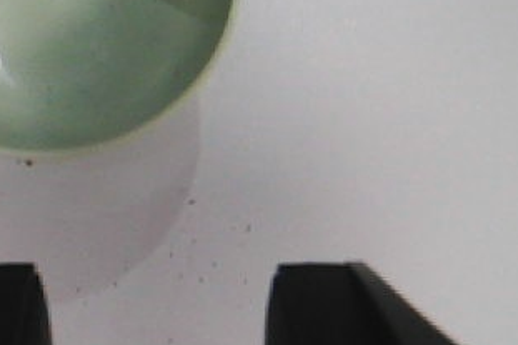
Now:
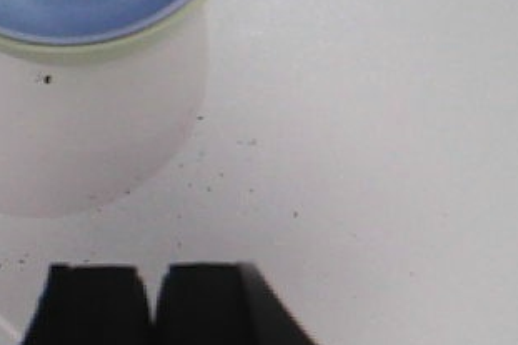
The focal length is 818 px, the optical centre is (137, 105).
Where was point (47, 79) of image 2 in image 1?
[28, 162]
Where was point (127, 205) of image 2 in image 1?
[114, 299]
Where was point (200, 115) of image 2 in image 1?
[192, 199]
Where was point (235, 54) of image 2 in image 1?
[229, 130]
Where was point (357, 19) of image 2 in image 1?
[357, 90]
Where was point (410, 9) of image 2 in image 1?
[414, 79]
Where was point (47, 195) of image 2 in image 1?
hidden
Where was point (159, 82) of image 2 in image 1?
[148, 162]
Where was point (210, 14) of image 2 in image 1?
[202, 85]
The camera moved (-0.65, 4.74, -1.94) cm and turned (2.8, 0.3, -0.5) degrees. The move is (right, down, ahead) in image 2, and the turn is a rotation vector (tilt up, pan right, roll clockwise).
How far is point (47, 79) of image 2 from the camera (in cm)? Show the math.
Same point in image 1: (28, 162)
Lens distortion: small
With the camera's turn undone = (28, 162) rotated by (-2.8, -0.3, 0.5) degrees = (22, 201)
Disparity in y = 201 - 79 = 122 px
Pixels from centre = 201 - 105 = 96 px
Depth = (focal length × move down - pixels from centre × move ahead) / disparity = (818 × 4.74 - 96 × (-1.94)) / 122 = (3877.32 - (-186.24)) / 122 = 4063.56 / 122 = 33.3 cm
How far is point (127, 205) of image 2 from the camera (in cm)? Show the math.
Same point in image 1: (114, 299)
Lens distortion: small
With the camera's turn undone = (114, 299) rotated by (-2.8, -0.3, 0.5) degrees = (107, 342)
Disparity in y = 342 - 205 = 137 px
Pixels from centre = 342 - 105 = 237 px
Depth = (focal length × move down - pixels from centre × move ahead) / disparity = (818 × 4.74 - 237 × (-1.94)) / 137 = (3877.32 - (-459.78)) / 137 = 4337.1 / 137 = 31.7 cm
